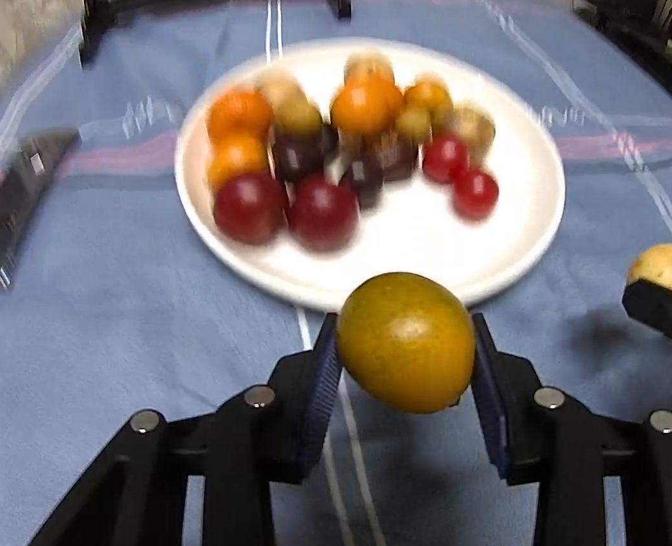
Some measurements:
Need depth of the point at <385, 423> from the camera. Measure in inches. 6.9 inches.
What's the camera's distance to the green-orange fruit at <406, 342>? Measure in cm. 9.3 centimetres.
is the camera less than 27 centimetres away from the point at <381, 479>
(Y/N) Y.
